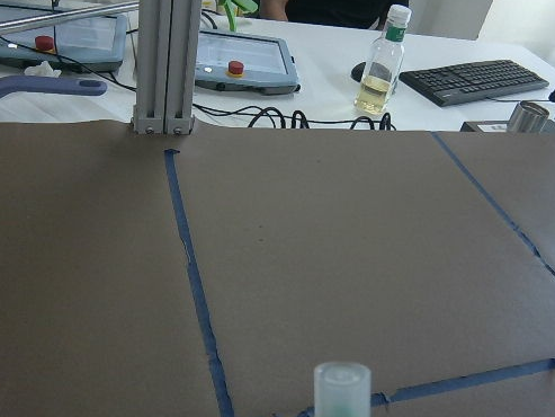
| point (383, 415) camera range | 0.40 m |
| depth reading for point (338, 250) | 0.54 m |
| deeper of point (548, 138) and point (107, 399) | point (548, 138) |
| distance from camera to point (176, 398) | 0.39 m |
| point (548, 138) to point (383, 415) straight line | 0.65 m |
